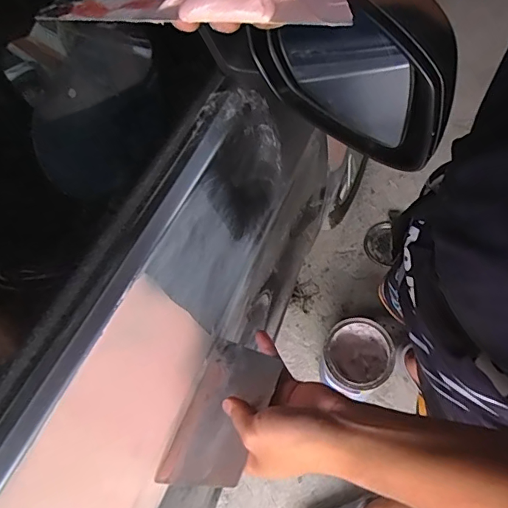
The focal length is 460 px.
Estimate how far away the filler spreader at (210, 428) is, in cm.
44.8
